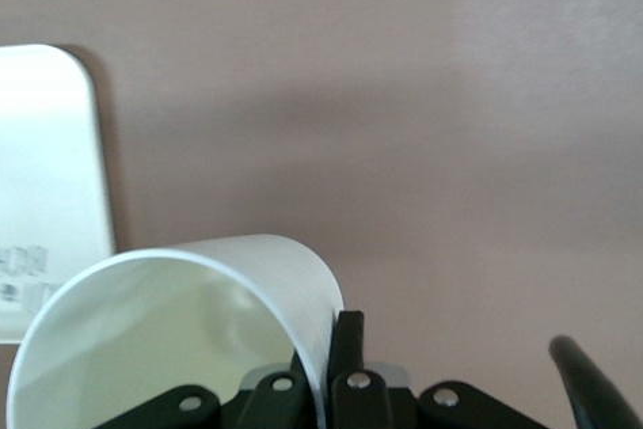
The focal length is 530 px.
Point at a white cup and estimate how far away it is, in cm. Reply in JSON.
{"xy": [148, 322], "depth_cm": 17.3}
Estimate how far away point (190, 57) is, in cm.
35.7
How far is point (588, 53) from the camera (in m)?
0.325
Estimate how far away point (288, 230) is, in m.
0.367
